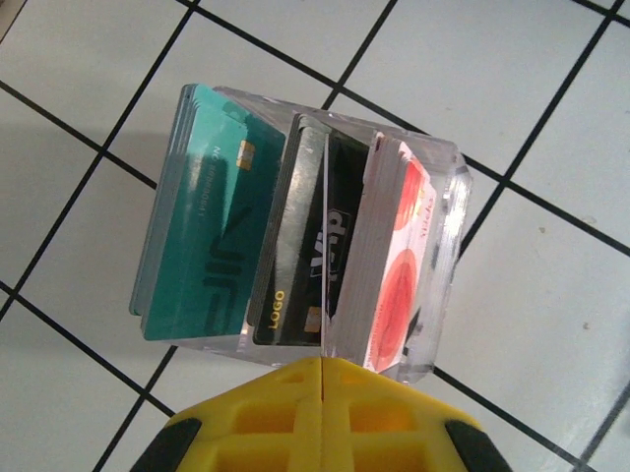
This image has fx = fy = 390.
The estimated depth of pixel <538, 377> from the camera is 18.9 cm.
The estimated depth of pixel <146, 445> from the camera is 21.2 cm.
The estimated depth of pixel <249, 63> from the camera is 21.8 cm.
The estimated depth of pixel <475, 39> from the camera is 20.4 cm.
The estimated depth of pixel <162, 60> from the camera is 22.6 cm.
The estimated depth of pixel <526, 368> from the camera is 19.0 cm.
